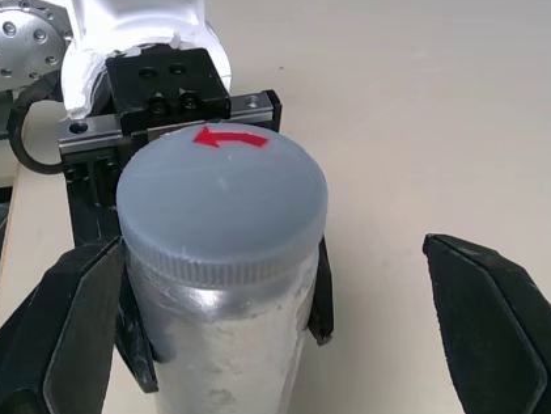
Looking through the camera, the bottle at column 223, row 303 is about 123 millimeters away.
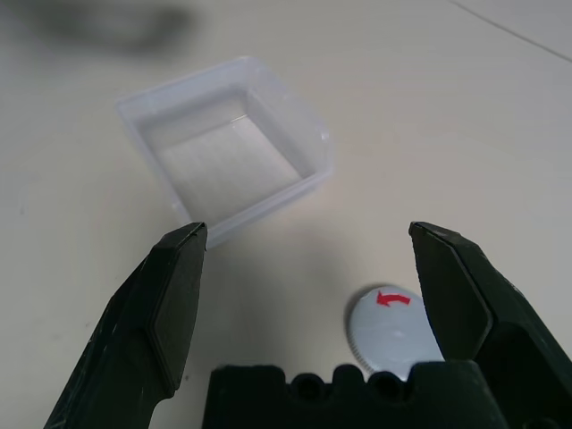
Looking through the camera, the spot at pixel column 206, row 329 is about 194 millimeters away.
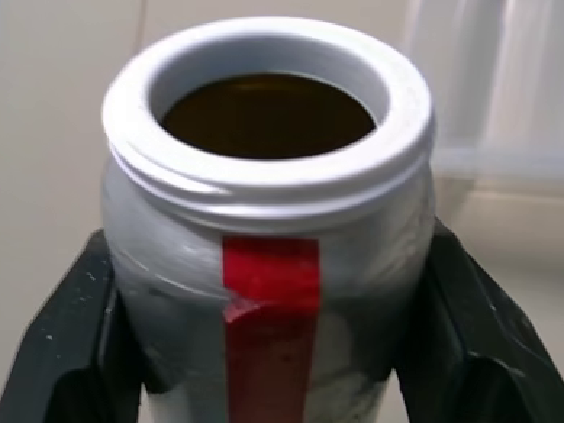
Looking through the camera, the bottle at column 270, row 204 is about 68 millimeters away.
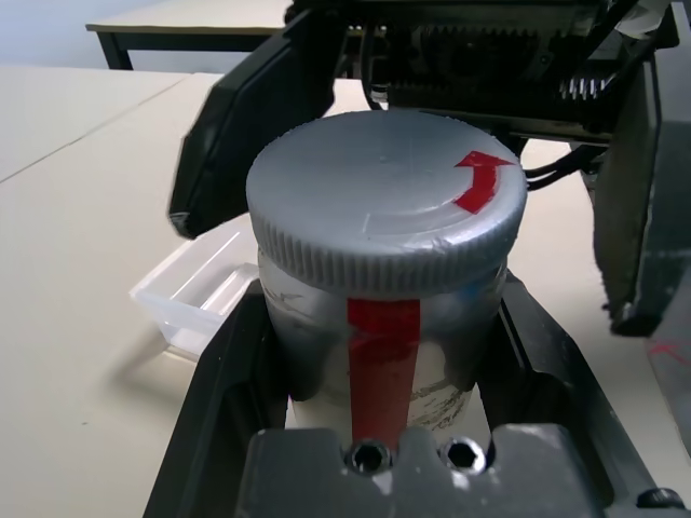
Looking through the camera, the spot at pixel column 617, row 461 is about 63 millimeters away.
